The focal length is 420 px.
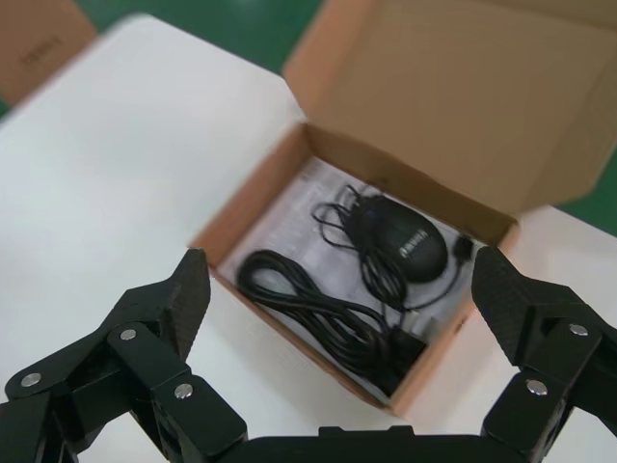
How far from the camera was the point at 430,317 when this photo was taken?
0.359 meters

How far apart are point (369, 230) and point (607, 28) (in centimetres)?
24.8

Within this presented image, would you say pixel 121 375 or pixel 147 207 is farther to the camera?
pixel 147 207

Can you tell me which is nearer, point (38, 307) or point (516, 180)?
point (516, 180)

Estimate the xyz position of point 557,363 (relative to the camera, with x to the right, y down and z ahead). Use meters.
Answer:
(0.051, 0.027, 0.084)

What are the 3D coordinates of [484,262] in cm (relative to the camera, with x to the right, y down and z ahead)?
(6.0, 1.1, 14.0)

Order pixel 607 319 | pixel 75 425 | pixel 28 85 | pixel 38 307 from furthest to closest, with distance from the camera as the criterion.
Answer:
pixel 28 85, pixel 38 307, pixel 607 319, pixel 75 425

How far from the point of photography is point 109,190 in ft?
1.766

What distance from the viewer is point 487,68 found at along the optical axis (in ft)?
1.192

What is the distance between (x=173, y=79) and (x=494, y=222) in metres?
0.474

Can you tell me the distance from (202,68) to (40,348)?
40.3 centimetres

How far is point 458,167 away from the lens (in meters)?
0.357

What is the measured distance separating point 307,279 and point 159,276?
0.175 m

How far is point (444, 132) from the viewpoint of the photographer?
37.0 cm

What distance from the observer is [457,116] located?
0.368 metres

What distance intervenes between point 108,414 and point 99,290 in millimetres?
418

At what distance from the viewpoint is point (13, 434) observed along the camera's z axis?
2.88 inches

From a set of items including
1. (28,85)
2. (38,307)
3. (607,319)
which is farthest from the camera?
(28,85)

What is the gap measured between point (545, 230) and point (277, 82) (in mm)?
356

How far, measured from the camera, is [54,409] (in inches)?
3.31

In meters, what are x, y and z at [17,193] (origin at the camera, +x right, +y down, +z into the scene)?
(-0.399, -0.052, 0.583)

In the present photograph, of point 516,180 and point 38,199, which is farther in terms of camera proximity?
point 38,199

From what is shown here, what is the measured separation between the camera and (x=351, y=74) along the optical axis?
42.1cm
